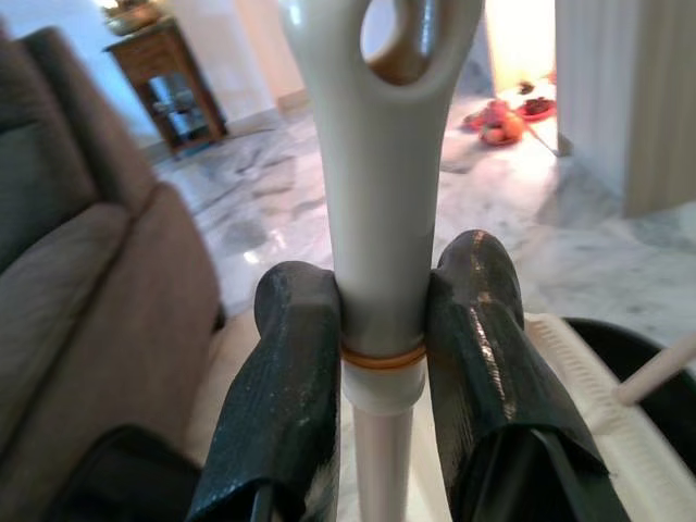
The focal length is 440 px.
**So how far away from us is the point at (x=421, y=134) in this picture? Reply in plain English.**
The depth of the point at (x=421, y=134) is 6.9 cm.

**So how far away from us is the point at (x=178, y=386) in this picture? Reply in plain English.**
The depth of the point at (x=178, y=386) is 95.4 cm.

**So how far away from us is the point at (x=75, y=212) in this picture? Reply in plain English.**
The depth of the point at (x=75, y=212) is 86.9 cm.

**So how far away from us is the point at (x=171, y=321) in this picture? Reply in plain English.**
The depth of the point at (x=171, y=321) is 96.0 cm.

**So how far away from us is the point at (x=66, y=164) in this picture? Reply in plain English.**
The depth of the point at (x=66, y=164) is 86.1 cm.

